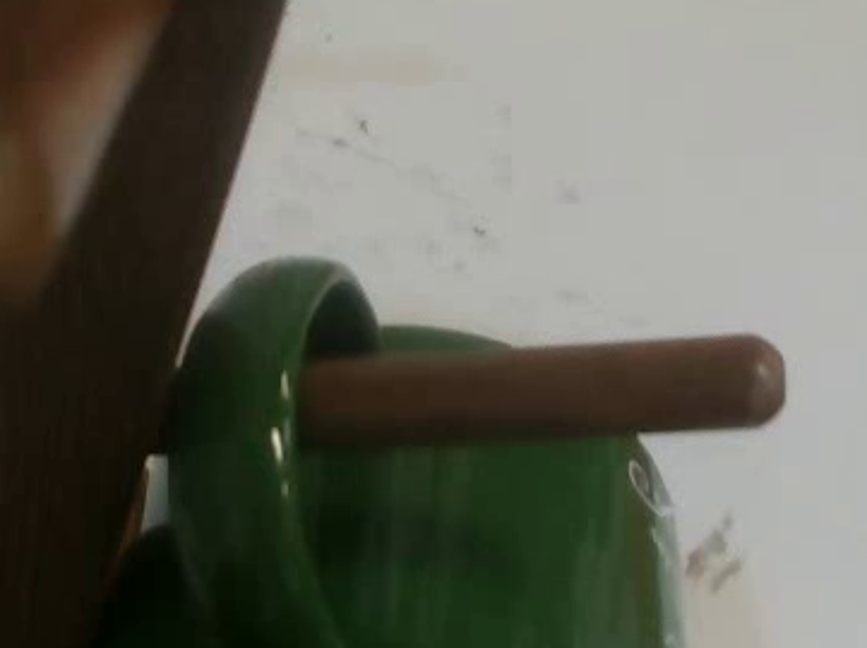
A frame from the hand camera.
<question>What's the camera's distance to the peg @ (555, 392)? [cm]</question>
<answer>13.8</answer>
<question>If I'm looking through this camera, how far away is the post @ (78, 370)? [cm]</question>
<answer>13.2</answer>
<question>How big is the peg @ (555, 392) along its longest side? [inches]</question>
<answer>1.8</answer>
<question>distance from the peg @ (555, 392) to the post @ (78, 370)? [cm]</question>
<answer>4.4</answer>
